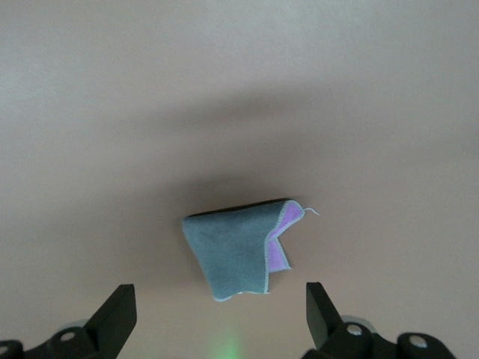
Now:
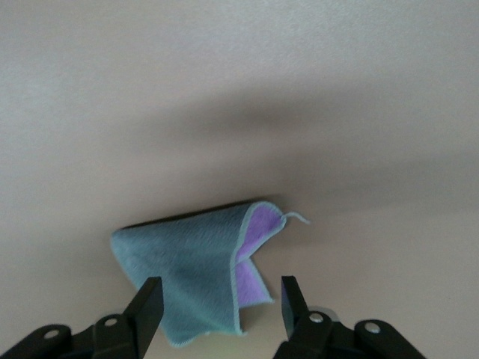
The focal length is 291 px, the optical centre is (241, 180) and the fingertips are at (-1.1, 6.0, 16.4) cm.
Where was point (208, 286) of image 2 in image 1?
[250, 256]
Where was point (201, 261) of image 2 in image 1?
[248, 238]
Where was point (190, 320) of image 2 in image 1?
[232, 281]
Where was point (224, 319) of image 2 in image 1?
[258, 280]
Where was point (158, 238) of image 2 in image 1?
[221, 222]
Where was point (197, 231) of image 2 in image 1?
[249, 218]
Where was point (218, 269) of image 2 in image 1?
[257, 245]
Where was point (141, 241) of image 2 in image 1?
[208, 224]
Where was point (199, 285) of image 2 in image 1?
[245, 254]
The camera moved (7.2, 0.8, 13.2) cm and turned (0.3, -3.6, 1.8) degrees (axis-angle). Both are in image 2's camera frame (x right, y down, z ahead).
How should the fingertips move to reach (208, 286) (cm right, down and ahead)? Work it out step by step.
In image 1: (250, 256)
Lens distortion: small
Corrected for the turn = (250, 256) rotated by (-0.3, 3.6, -1.8) degrees = (271, 257)
Disparity in x = 271 - 208 = 63 px
Pixels from centre = 271 - 241 = 30 px
Depth = (focal length * move right - pixels from centre * move ahead) / disparity = (291 * 7.2 - 30 * 13.2) / 63 = (2095.2 - 396) / 63 = 1699.2 / 63 = 27.0 cm
Right of the camera = (x - centre x) * depth / focal length = (208 - 241) * 27.0 / 291 = -3.1 cm
Down from the camera = (y - centre y) * depth / focal length = (286 - 180) * 27.0 / 291 = 9.8 cm
Offset = (right, down, depth) - fingertips = (-3.1, 9.8, 27.0) - (-1.1, 6.0, 16.4) = (-2.0, 3.8, 10.6) cm
Between the fingers? no
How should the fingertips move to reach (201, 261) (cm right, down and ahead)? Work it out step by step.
In image 1: (248, 238)
Lens distortion: small
Corrected for the turn = (248, 238) rotated by (-0.3, 3.6, -1.8) degrees = (268, 239)
Disparity in x = 268 - 201 = 67 px
Pixels from centre = 268 - 241 = 27 px
Depth = (focal length * move right - pixels from centre * move ahead) / disparity = (291 * 7.2 - 27 * 13.2) / 67 = (2095.2 - 356.4) / 67 = 1738.8 / 67 = 26.0 cm
Right of the camera = (x - centre x) * depth / focal length = (201 - 241) * 26.0 / 291 = -3.6 cm
Down from the camera = (y - centre y) * depth / focal length = (261 - 180) * 26.0 / 291 = 7.2 cm
Offset = (right, down, depth) - fingertips = (-3.6, 7.2, 26.0) - (-1.1, 6.0, 16.4) = (-2.5, 1.2, 9.6) cm
Between the fingers? no
